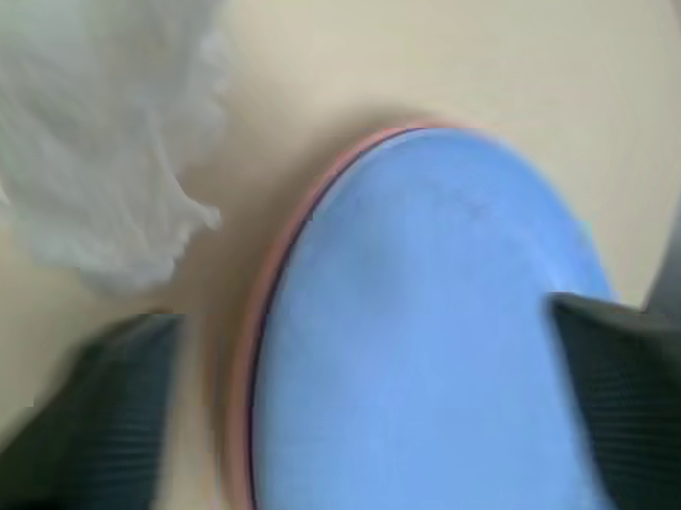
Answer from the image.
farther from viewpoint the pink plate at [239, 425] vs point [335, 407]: Point [335, 407]
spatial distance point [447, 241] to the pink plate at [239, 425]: 12 cm
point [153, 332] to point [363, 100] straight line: 15 cm
